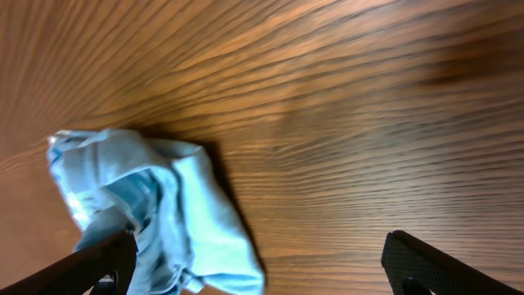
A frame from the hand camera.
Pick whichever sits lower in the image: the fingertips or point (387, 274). point (387, 274)
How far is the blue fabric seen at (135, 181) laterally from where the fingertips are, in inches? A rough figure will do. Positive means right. -4
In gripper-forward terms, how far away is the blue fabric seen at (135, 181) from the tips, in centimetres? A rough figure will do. 9
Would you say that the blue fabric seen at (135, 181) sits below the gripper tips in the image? no
